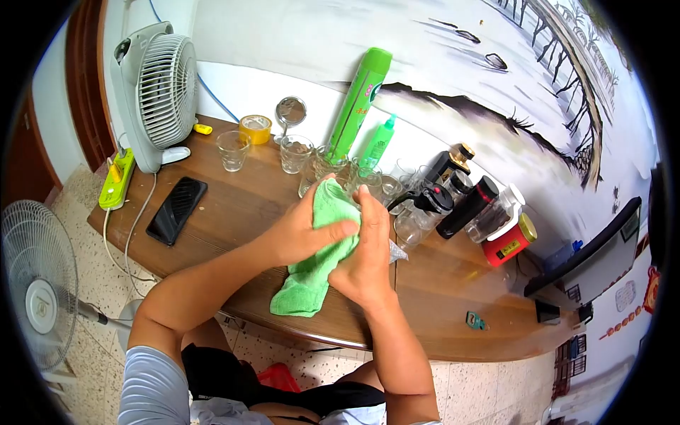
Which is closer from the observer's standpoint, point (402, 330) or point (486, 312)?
point (402, 330)

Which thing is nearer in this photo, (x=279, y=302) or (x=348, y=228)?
(x=348, y=228)

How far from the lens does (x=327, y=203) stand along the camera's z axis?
28.2cm

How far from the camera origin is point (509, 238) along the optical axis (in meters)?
0.516

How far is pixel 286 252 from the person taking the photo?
270 mm

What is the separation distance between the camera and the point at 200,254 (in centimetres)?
33.3

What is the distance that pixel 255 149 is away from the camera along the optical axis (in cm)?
56.4

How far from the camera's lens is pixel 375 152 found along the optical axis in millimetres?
550

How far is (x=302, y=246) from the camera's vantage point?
10.78 inches

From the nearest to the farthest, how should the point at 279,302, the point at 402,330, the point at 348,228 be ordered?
the point at 348,228
the point at 402,330
the point at 279,302

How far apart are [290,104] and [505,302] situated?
0.982 meters

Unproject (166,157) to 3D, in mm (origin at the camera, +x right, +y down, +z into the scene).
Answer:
(-400, -144, 389)

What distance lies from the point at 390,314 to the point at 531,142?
25.81 inches

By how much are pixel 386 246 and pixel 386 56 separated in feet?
1.260

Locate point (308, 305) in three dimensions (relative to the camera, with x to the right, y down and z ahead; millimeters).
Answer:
(-43, 149, 347)

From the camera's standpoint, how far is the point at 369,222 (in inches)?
10.50

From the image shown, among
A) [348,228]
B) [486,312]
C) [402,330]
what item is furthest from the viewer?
[486,312]

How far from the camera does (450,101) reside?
439 mm

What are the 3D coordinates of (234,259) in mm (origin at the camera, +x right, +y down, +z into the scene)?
(-133, 55, 265)

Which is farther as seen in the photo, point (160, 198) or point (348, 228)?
point (160, 198)

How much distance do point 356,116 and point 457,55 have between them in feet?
0.998

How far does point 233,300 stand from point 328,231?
0.220 m

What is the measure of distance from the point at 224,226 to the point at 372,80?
0.433m
